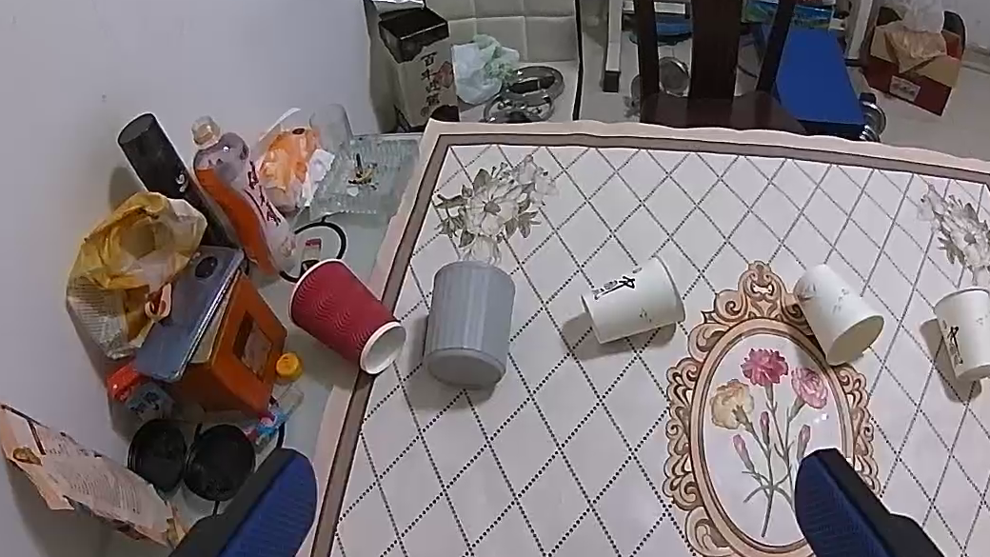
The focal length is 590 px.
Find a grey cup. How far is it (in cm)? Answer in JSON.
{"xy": [470, 299], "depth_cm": 55.0}
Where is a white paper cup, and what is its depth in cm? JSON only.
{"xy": [644, 299], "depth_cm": 55.6}
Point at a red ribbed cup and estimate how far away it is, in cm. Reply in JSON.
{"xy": [333, 303], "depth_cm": 56.1}
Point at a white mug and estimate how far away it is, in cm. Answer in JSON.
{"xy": [962, 316], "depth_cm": 51.3}
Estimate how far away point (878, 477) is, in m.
0.478
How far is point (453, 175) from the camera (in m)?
0.766
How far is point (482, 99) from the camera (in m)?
1.326
